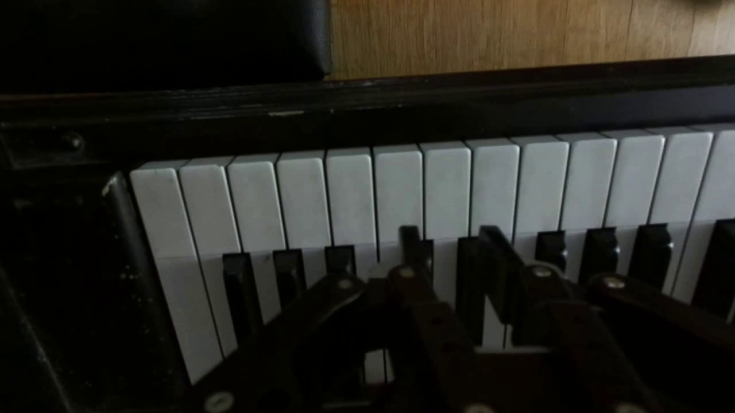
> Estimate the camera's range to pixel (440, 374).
approx. 77 mm
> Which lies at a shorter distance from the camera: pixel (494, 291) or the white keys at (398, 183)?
pixel (494, 291)
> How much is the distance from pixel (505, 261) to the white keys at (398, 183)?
approx. 80 mm
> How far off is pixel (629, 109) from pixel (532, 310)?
approx. 157 mm
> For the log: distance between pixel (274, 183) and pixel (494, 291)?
approx. 114 mm
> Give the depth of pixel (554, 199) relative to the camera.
approx. 213 mm
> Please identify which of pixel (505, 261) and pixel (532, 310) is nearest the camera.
pixel (532, 310)
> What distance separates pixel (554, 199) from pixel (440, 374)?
approx. 162 mm
